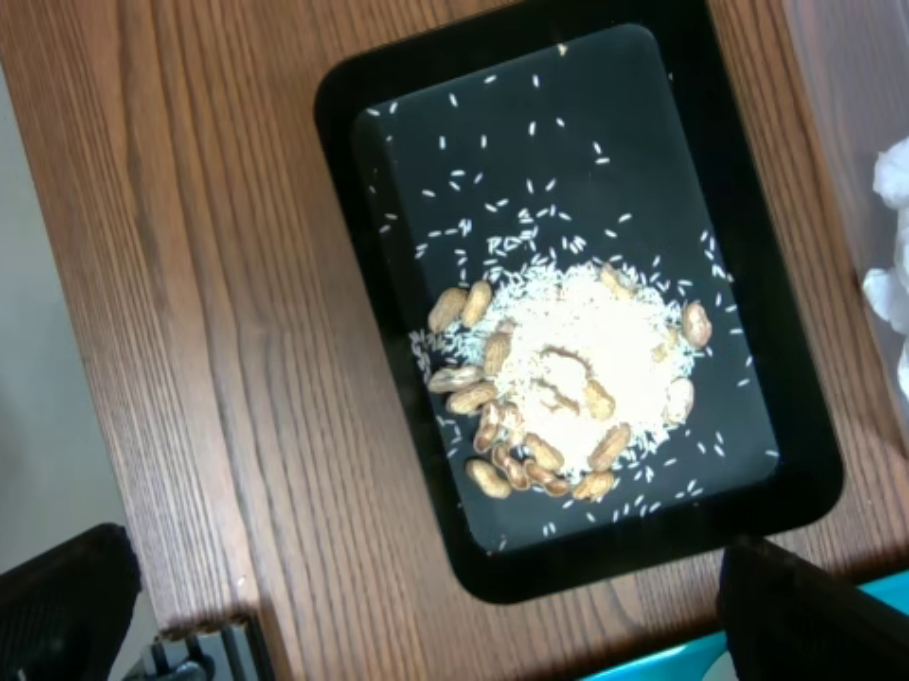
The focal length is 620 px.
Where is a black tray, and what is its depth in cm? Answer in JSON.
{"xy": [641, 44], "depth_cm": 31.5}
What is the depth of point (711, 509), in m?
0.317
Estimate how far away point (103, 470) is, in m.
1.176
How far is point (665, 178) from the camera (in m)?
0.316
